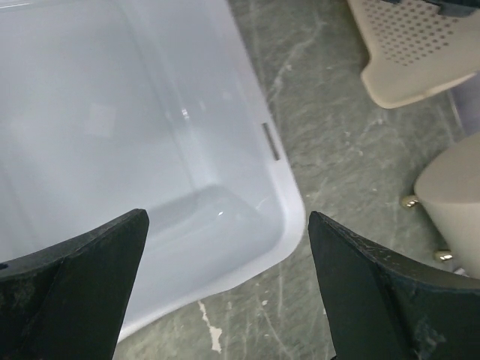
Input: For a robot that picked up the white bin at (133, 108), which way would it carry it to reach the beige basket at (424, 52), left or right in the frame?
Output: right
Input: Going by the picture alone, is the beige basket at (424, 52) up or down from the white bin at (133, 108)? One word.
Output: up
